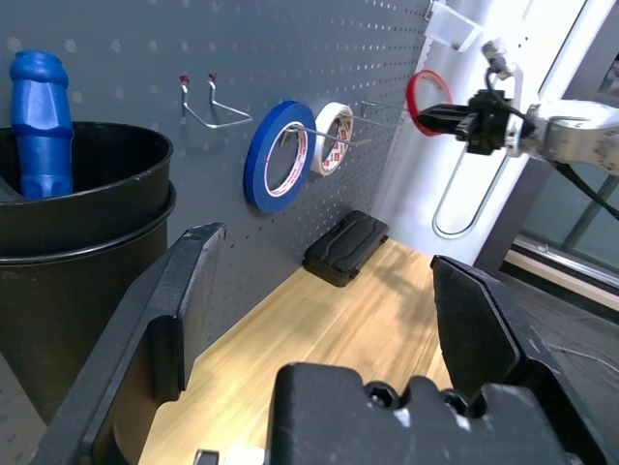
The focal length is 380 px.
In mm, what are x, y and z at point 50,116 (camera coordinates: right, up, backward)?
(-98, 46, -147)

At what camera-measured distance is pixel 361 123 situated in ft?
1.933

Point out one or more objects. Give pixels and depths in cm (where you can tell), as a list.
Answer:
- blue tape roll (256, 159): 34.7 cm
- white tape roll (334, 140)

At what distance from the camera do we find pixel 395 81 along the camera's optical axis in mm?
659

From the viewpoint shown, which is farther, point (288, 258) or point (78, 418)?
point (288, 258)

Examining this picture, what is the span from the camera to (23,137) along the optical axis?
0.480 ft

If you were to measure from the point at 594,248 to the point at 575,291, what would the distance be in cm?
23.7

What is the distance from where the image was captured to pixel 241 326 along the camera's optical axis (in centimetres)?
50.4

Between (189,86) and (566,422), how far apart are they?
0.271m

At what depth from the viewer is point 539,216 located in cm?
176.9

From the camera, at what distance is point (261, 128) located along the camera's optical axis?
0.350m

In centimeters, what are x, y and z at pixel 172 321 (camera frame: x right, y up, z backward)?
(-2.8, -1.8, -8.0)

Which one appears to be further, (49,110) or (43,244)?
(49,110)

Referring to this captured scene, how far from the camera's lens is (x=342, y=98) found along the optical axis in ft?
1.626

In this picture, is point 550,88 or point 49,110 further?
point 550,88

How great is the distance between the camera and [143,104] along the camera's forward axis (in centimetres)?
23.8

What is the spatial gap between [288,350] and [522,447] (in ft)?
1.475
